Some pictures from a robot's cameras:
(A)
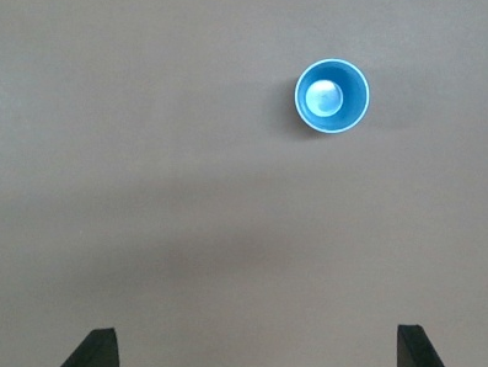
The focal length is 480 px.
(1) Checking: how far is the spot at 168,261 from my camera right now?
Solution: 645 mm.
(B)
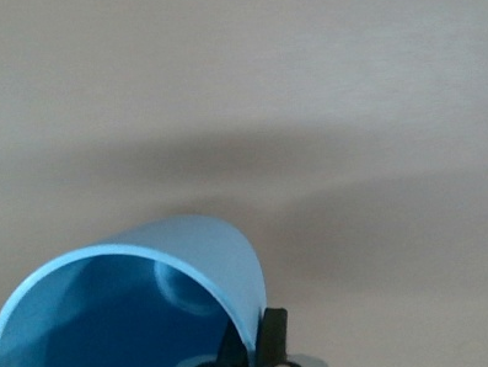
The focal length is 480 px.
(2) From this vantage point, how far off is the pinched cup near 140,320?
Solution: 218 mm.
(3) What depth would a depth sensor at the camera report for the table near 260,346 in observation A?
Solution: 653 mm.
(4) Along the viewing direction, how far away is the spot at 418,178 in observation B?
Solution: 271 mm.
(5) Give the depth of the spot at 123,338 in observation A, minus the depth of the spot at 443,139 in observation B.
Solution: 401 mm.
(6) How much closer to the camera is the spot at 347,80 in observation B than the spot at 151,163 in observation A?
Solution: 358 mm.
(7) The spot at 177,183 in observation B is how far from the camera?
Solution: 287 mm.
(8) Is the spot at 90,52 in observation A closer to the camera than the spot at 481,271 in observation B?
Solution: No.
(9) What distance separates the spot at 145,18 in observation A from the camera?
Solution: 596 mm.
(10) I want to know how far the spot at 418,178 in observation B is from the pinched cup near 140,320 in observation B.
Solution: 169 mm.
